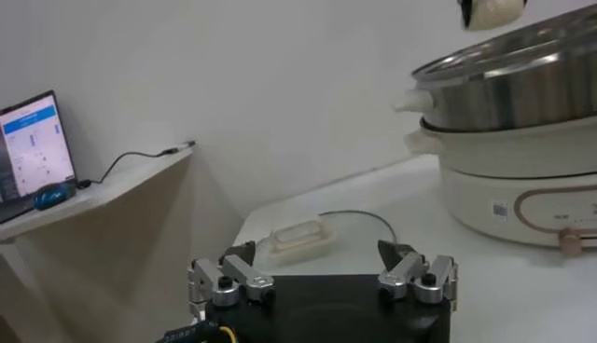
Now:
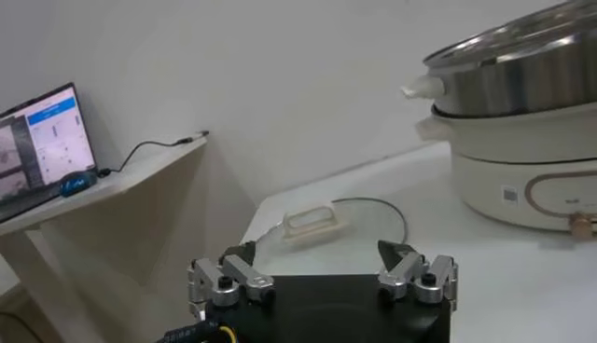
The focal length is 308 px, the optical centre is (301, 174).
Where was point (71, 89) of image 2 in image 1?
[51, 98]
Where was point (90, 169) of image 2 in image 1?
[70, 180]
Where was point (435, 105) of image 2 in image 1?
[423, 119]
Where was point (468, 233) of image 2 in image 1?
[458, 248]
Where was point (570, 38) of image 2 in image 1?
[555, 56]
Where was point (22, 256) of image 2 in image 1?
out of view
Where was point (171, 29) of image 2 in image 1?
[157, 38]
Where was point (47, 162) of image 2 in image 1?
[23, 173]
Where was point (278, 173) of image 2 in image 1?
[266, 185]
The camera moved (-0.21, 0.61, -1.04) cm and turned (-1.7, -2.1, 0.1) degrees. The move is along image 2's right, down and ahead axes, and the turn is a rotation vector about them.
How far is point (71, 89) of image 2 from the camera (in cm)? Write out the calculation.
In image 1: (51, 98)
Lens distortion: small
Corrected for the turn = (51, 98) rotated by (1.7, 2.1, -0.1) degrees = (67, 91)
Parallax in x = 67 - 71 = -4 px, too small to triangulate
Depth: about 77.1 cm
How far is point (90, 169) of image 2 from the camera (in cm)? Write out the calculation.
In image 1: (70, 180)
Lens distortion: small
Corrected for the turn = (70, 180) rotated by (1.7, 2.1, -0.1) degrees = (87, 171)
Parallax in x = 87 - 90 = -3 px, too small to triangulate
Depth: about 76.9 cm
